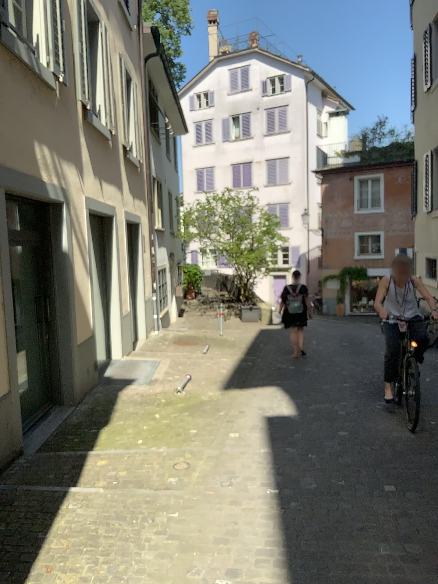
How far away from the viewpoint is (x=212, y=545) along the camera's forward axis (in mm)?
2699

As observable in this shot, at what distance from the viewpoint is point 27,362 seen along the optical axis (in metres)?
4.80

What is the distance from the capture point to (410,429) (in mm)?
4656

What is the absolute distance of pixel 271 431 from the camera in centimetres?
473

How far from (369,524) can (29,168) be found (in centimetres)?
417

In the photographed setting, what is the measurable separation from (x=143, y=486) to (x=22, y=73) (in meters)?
3.92

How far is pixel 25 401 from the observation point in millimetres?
4754

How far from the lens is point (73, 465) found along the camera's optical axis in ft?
13.1

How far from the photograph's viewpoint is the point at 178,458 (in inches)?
162

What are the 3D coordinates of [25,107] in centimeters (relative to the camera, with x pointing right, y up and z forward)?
(-187, 175, 472)

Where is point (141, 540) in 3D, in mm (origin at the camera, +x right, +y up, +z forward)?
(-441, -1407, 2764)

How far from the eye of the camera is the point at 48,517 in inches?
118

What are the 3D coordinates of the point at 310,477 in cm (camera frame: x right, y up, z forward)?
(66, -136, 359)

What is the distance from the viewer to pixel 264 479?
358 cm

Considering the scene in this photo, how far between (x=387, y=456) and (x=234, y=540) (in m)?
1.77
